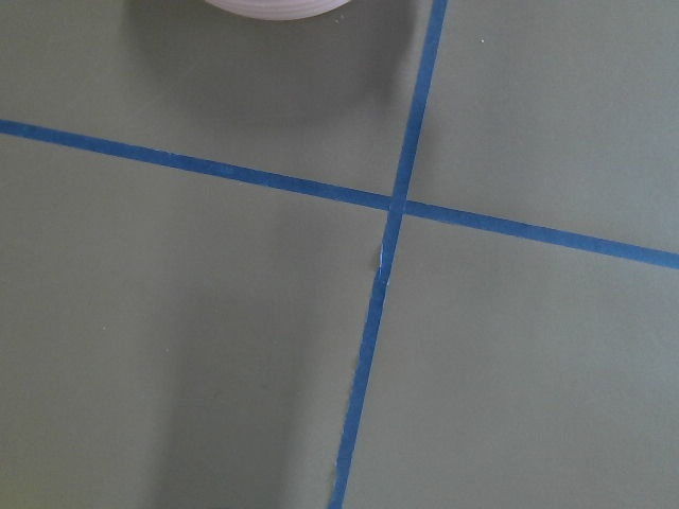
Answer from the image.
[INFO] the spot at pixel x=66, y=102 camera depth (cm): 34.0
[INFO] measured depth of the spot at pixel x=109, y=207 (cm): 33.7
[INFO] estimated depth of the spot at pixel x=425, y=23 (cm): 33.9
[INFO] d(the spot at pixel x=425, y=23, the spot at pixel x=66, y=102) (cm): 25.5
